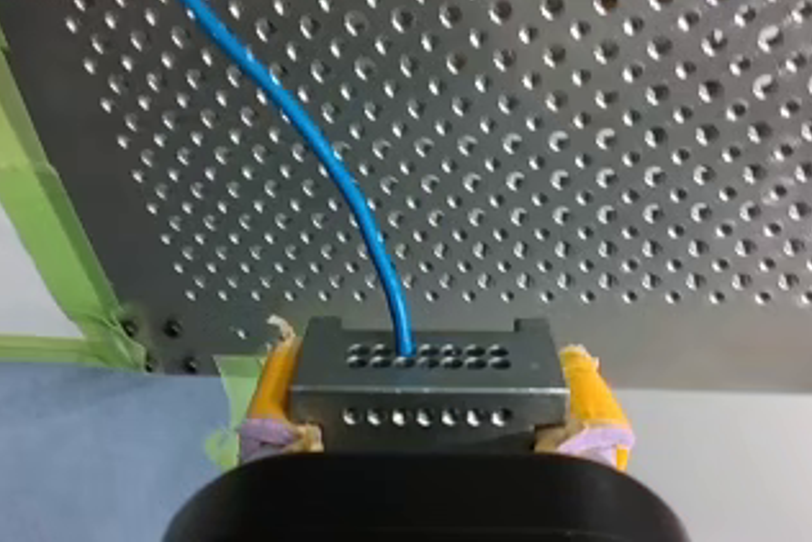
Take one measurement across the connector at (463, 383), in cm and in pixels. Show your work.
Physical size ≈ 3.9 cm
Endpoints: (294, 382), (564, 385)
Size in pixels = √((564 − 294)² + (385 − 382)²) = 270 px
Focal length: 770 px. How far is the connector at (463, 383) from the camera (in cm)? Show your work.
Distance from the camera = focal length × physical size ÷ size in pixels = 770 × 3.9 ÷ 270 = 11.1 cm
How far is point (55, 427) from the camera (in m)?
0.590
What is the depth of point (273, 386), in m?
0.118
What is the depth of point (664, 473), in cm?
47.1
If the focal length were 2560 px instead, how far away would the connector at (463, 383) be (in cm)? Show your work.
Distance from the camera = focal length × physical size ÷ size in pixels = 2560 × 3.9 ÷ 270 = 37.0 cm
